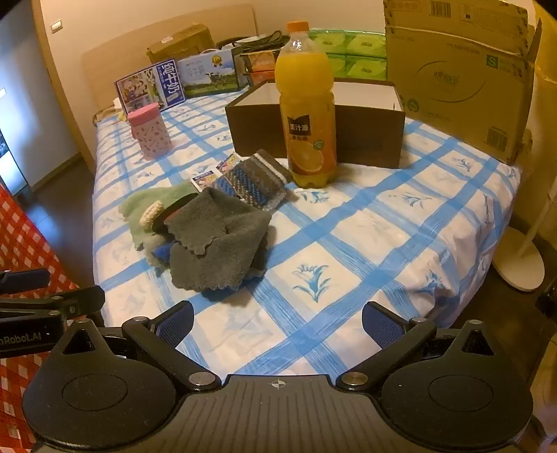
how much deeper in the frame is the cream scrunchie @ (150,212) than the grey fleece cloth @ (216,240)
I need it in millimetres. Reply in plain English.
Looks like 75 mm.
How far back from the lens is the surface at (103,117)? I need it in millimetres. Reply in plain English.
I'd say 1209 mm.
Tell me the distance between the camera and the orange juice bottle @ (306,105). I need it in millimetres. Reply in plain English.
334 mm, roughly.
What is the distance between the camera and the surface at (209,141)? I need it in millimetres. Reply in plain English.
I'd say 625 mm.
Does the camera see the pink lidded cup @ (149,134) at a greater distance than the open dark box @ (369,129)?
yes
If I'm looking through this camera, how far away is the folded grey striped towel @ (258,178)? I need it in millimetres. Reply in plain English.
It's 386 mm away.
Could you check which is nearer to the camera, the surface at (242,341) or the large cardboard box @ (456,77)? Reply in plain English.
The closer one is the surface at (242,341).
